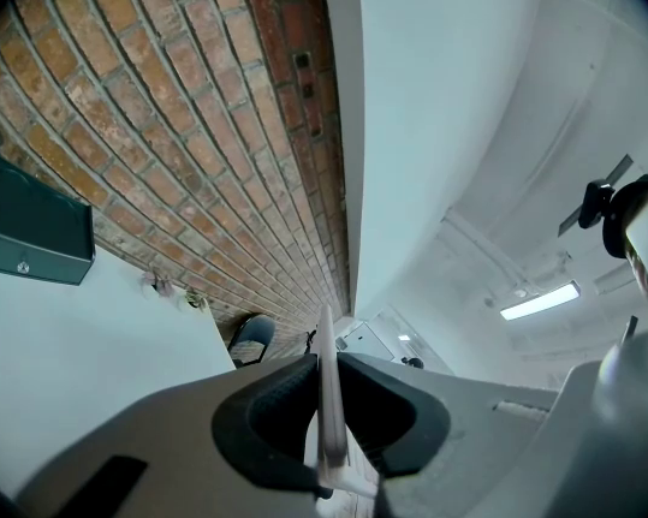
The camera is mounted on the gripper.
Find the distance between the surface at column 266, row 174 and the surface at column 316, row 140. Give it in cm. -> Approximately 18.8 centimeters
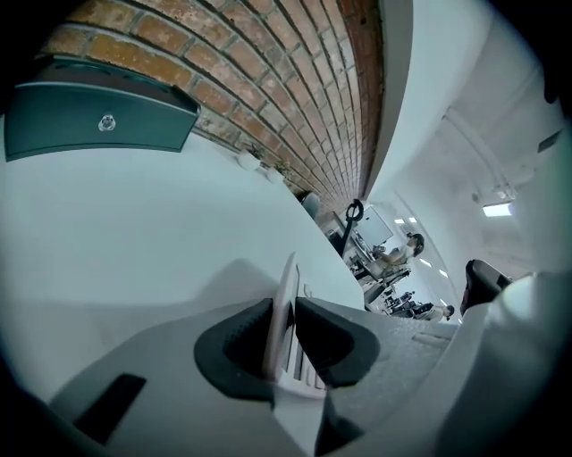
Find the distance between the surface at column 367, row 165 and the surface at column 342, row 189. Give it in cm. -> Approximately 39.8 centimeters
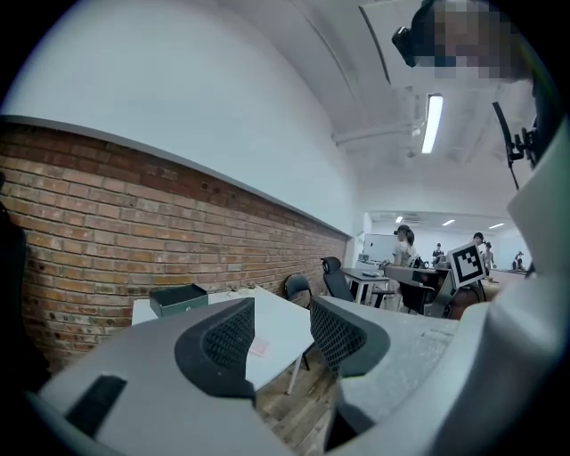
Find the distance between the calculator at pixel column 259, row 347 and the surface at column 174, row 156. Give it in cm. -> Approximately 87.2 centimeters
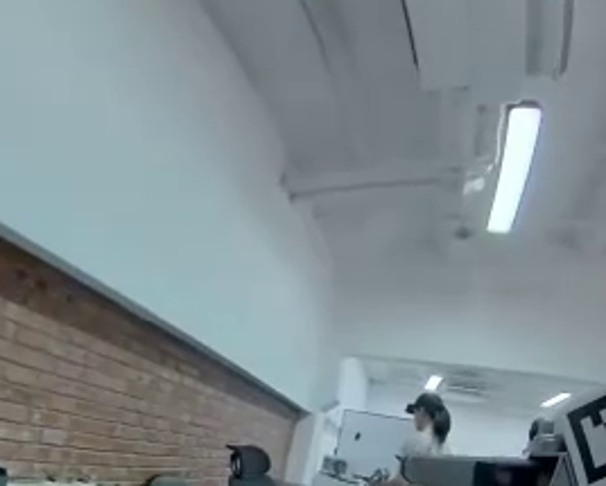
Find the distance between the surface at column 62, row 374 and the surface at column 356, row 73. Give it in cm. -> Approximately 239.2 centimeters
